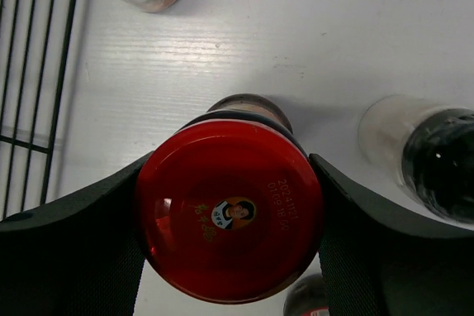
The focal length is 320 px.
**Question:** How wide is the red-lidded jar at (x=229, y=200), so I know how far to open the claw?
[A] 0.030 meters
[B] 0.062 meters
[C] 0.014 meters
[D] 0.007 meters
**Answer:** [B]

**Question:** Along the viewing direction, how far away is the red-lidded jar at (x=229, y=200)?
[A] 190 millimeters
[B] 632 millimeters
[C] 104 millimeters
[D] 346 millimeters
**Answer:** [C]

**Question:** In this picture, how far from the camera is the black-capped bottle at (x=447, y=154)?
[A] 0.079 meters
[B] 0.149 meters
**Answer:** [B]

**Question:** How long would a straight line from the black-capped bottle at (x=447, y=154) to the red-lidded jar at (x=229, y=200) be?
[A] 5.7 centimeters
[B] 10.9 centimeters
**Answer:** [B]

